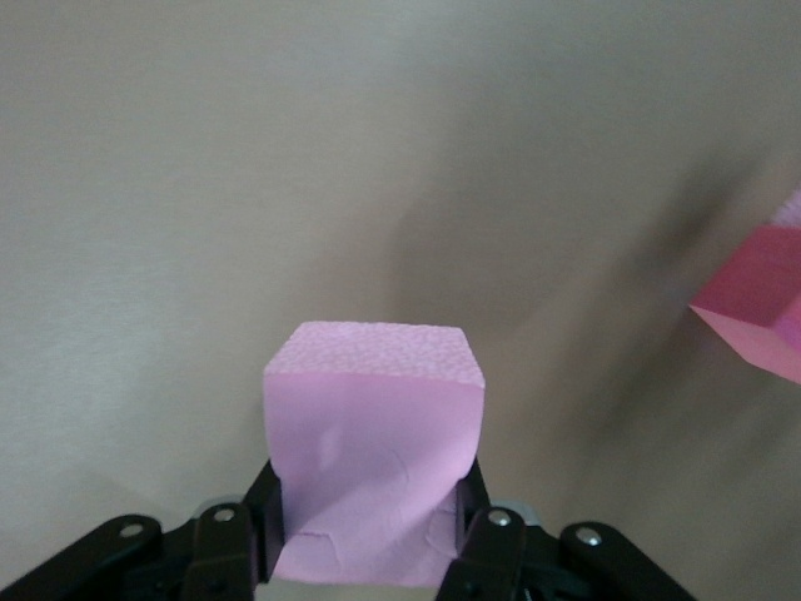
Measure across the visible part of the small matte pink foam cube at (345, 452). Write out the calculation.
Real span ~ 5.6 cm
Edges: (271, 450), (473, 456)
Span in pixels = sqrt((473 - 271)**2 + (456 - 450)**2) = 202 px
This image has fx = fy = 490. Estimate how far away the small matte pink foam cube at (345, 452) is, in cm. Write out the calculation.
Depth = focal length * real span / span in pixels = 490 * 5.6 / 202 = 13.6 cm
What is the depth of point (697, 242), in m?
0.274
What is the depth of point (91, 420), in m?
0.250
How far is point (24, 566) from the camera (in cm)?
26.4
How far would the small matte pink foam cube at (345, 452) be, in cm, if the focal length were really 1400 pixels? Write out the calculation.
Depth = focal length * real span / span in pixels = 1400 * 5.6 / 202 = 38.8 cm
